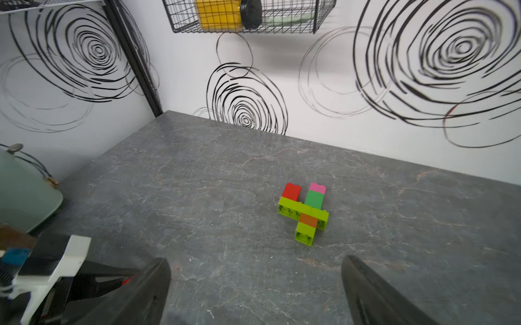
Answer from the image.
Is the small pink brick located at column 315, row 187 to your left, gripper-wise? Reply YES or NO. NO
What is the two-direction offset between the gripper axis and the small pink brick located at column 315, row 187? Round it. right 5 in; down 5 in
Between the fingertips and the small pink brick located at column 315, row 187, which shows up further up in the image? the small pink brick located at column 315, row 187
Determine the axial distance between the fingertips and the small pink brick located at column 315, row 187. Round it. 10 in
